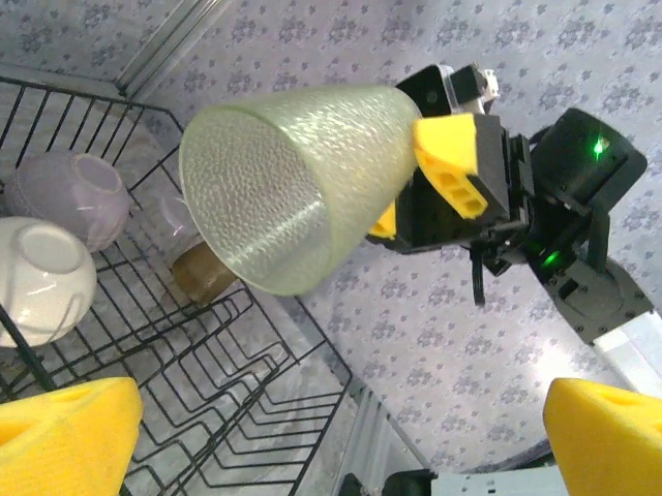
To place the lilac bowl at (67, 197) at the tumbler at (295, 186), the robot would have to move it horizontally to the right in the image.
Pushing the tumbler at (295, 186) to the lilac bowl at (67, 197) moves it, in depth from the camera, farther
